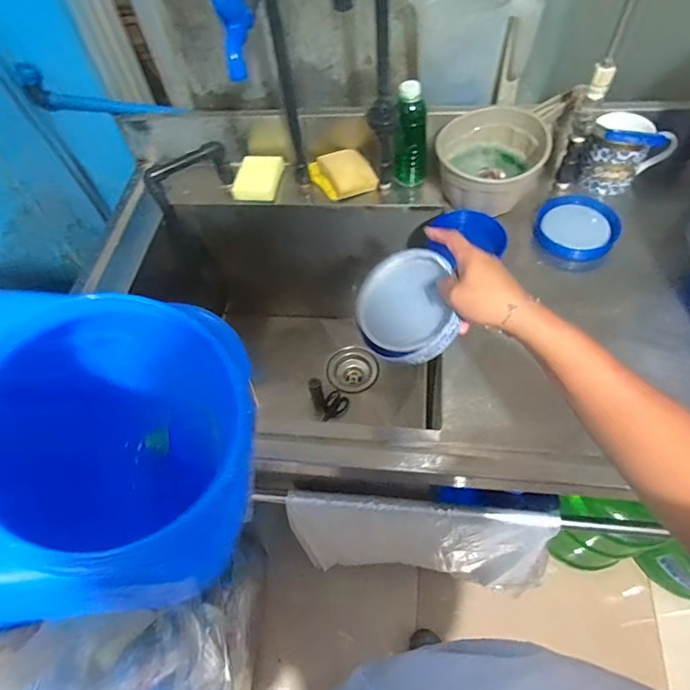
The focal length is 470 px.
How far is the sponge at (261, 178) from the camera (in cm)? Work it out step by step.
Edge pixels: (234, 178), (281, 178)
Physical span: about 9.0 cm
Apparent span = 281 - 234 = 47 px
Depth = focal length * physical span / apparent span = 470 * 9.0 / 47 = 90.0 cm
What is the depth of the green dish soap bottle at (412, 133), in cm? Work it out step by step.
Edge pixels: (413, 79), (409, 187)
Physical span: about 18.6 cm
Apparent span = sqrt((413 - 409)^2 + (187 - 79)^2) = 108 px
Depth = focal length * physical span / apparent span = 470 * 18.6 / 108 = 80.9 cm
